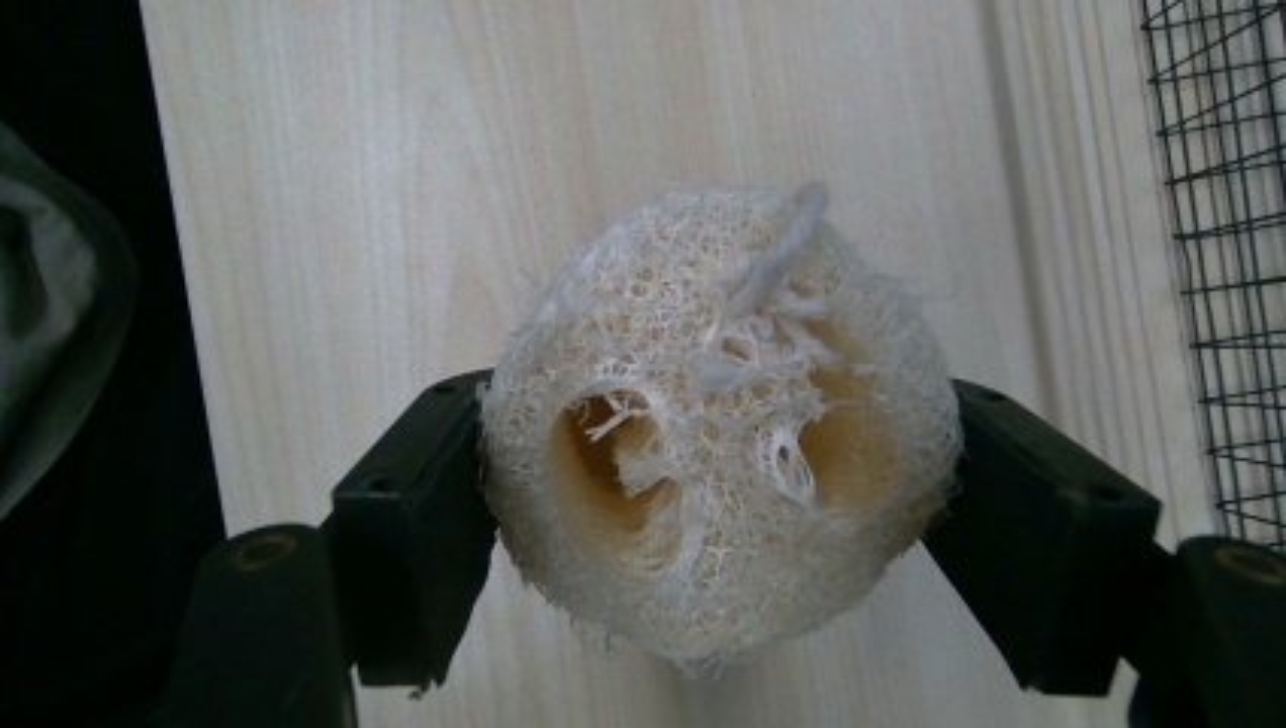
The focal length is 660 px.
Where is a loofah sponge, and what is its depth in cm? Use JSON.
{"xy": [720, 426], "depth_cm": 7.0}
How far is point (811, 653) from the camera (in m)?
0.165
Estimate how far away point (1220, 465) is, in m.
0.164
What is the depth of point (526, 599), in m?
0.165
